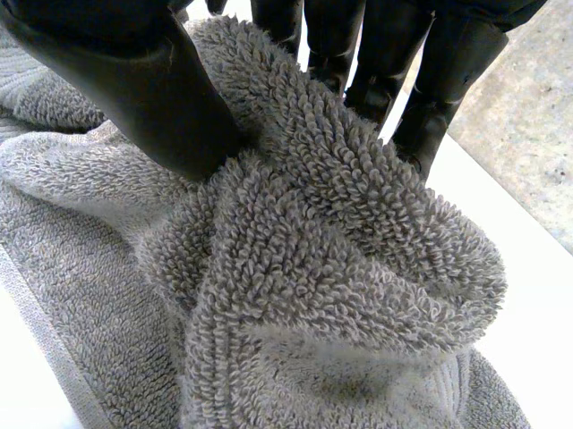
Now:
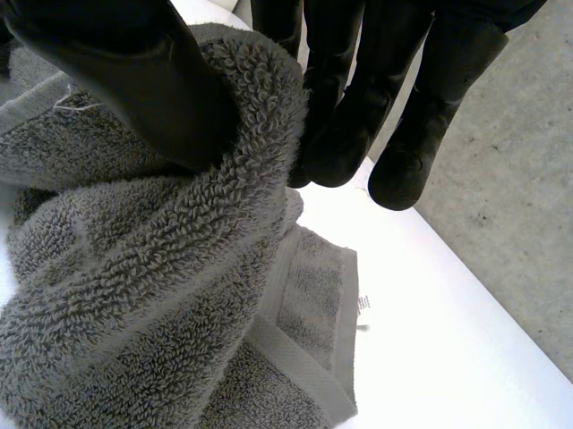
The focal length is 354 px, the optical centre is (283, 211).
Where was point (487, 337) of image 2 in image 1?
[568, 296]
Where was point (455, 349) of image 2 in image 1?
[534, 305]
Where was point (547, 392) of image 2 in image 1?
out of view
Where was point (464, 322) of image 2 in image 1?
[541, 280]
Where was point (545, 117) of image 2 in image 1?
out of view
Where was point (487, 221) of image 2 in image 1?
[566, 176]
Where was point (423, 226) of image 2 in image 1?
[492, 185]
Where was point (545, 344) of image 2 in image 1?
out of view
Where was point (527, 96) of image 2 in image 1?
out of view
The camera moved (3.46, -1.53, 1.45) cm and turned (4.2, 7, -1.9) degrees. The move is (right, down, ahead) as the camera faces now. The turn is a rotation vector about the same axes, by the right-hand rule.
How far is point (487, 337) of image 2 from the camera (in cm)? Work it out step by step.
Match in image 1: (568, 296)
Lens distortion: small
Without the rotation = (568, 296) rotated by (-4.2, -7, 1.9) degrees = (505, 324)
Disparity in x = 505 - 487 = 18 px
Pixels from centre = 505 - 283 = 222 px
Depth = (focal length * move right - pixels from centre * move ahead) / disparity = (354 * 3.46 - 222 * 1.45) / 18 = (1224.84 - 321.9) / 18 = 902.94 / 18 = 50.2 cm
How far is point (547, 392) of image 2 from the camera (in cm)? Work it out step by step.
Match in image 1: out of view, so can't triangulate
Estimated depth ~ 47.6 cm
